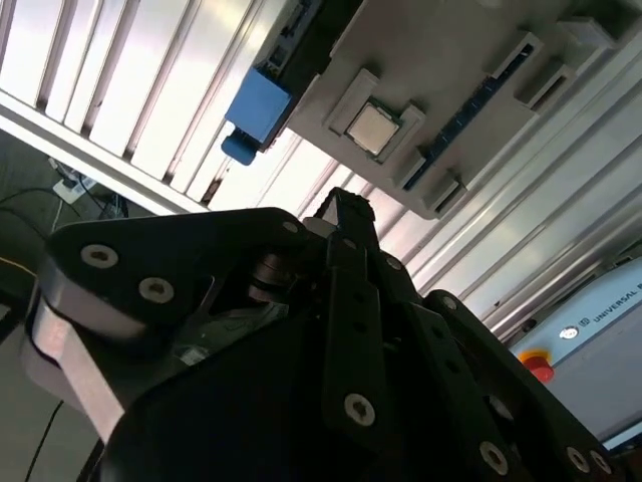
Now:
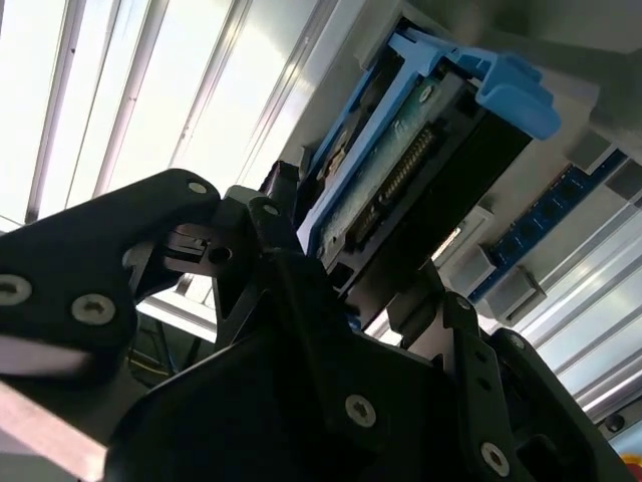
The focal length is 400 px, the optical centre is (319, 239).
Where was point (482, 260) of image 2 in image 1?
[415, 155]
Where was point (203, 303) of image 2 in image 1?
[183, 193]
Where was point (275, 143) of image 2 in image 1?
[253, 43]
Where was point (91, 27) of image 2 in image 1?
out of view
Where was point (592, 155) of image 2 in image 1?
[498, 62]
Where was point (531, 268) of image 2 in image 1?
[459, 171]
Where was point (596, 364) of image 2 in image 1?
[515, 272]
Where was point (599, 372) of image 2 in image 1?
[518, 280]
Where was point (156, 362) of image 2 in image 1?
hidden
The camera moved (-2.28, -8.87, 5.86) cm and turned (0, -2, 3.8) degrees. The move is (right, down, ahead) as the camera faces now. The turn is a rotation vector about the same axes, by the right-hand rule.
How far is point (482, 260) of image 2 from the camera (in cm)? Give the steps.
Match in image 1: (415, 155)
Lens distortion: small
With the camera's turn undone = (415, 155) rotated by (0, 2, -3.8) degrees = (424, 148)
Parallax in y = 148 − 260 = -112 px
Pixels from centre = 148 − 239 = -91 px
Depth = (focal length × move down − pixels from centre × move ahead) / parallax = (400 × (-8.87) − (-91) × 5.86) / (-112) = (-3548 − (-533.26)) / (-112) = -3014.74 / (-112) = 26.9 cm
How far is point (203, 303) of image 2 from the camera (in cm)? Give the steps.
Match in image 1: (183, 193)
Lens distortion: small
With the camera's turn undone = (183, 193) rotated by (0, 2, -3.8) degrees = (196, 202)
Parallax in y = 202 − 303 = -101 px
Pixels from centre = 202 − 239 = -37 px
Depth = (focal length × move down − pixels from centre × move ahead) / parallax = (400 × (-8.87) − (-37) × 5.86) / (-101) = (-3548 − (-216.82)) / (-101) = -3331.18 / (-101) = 33.0 cm
